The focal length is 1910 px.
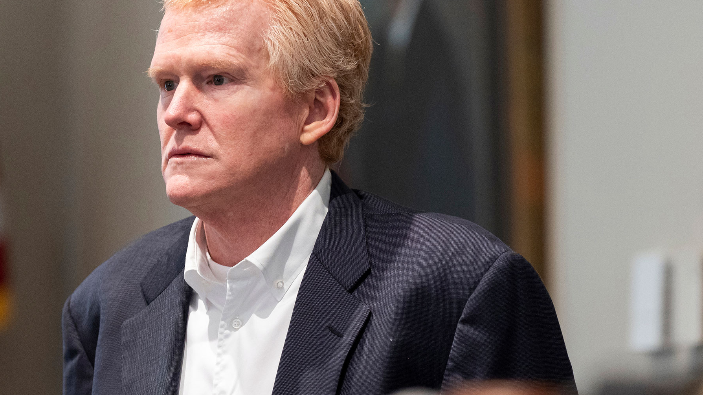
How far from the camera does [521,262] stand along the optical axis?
311 centimetres

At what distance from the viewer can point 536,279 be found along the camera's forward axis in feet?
10.2

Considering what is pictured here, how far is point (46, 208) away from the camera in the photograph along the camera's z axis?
8036 millimetres

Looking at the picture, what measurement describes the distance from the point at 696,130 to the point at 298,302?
1.77 metres

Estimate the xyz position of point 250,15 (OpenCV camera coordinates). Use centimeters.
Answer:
(-17, -30, 318)

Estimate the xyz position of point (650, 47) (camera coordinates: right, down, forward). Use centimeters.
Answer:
(74, -37, 475)

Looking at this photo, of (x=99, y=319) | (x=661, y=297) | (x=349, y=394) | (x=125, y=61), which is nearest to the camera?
(x=349, y=394)

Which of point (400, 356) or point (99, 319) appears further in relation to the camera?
point (99, 319)

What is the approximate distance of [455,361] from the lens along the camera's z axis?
9.77ft

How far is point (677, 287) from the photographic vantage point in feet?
15.1

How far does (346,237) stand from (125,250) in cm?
68

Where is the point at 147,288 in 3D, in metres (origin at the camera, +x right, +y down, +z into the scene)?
(-0.37, 0.17, 3.51)

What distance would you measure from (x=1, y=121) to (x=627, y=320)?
3.72m

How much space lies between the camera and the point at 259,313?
3.20 metres

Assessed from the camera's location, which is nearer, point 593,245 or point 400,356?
point 400,356

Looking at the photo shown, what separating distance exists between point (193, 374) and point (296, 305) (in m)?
0.25

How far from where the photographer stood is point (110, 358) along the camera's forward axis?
3456 mm

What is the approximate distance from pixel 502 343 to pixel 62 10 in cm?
542

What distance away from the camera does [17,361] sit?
7.76 metres

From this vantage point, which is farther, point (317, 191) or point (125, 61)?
point (125, 61)

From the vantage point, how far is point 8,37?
782 cm

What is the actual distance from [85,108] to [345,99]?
462cm

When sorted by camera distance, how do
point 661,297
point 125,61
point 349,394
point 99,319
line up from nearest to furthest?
point 349,394 < point 99,319 < point 661,297 < point 125,61
